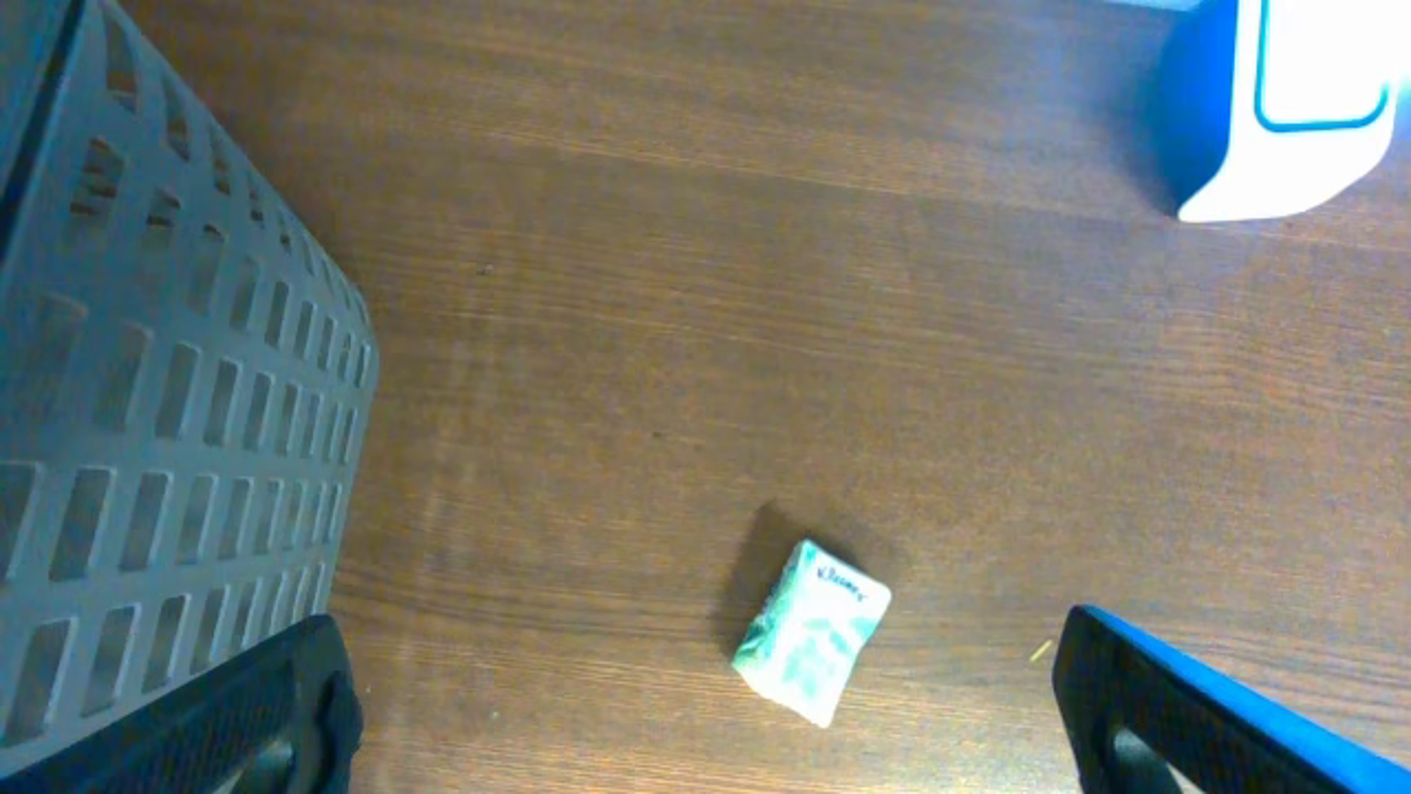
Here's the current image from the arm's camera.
On screen, relative to the grey perforated plastic bin at (188, 351), is the soft teal-and-white tissue pack at (821, 616) up or down? down
Toward the soft teal-and-white tissue pack at (821, 616): must the grey perforated plastic bin at (188, 351) shift left or right in the frame? right
What is the depth of the grey perforated plastic bin at (188, 351) relative to the soft teal-and-white tissue pack at (821, 616), as seen from the camera: closer or farther? closer
Is a gripper opening of 0.1 m wide enough to fit around the soft teal-and-white tissue pack at (821, 616)? Yes or no? yes
